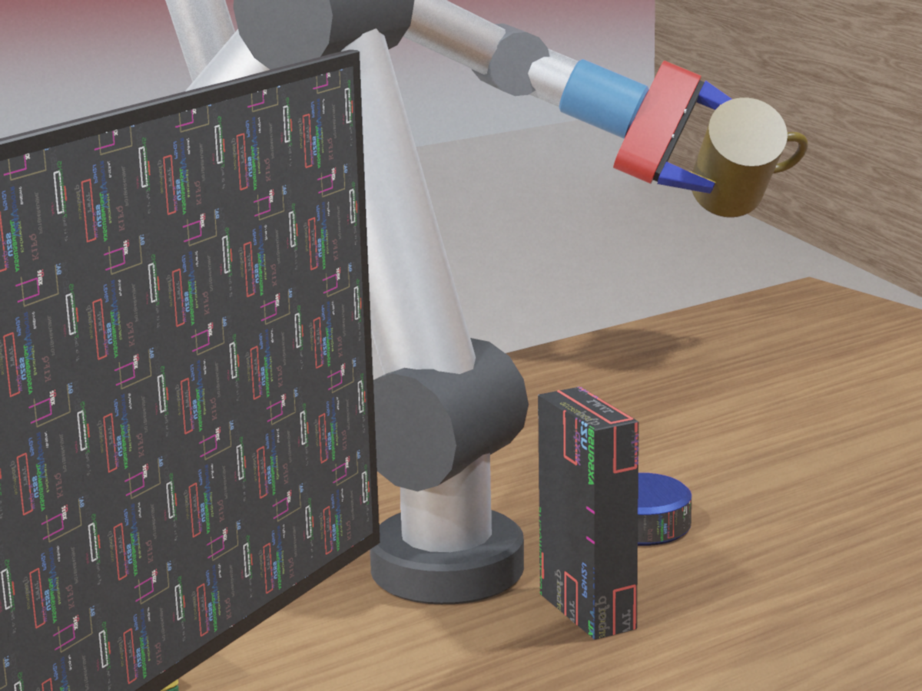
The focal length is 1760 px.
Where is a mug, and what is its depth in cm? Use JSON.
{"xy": [743, 155], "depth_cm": 176.7}
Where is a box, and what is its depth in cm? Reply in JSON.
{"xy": [588, 510], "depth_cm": 129.4}
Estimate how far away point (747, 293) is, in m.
2.164
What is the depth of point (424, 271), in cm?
134.6
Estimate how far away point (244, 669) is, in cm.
128.9
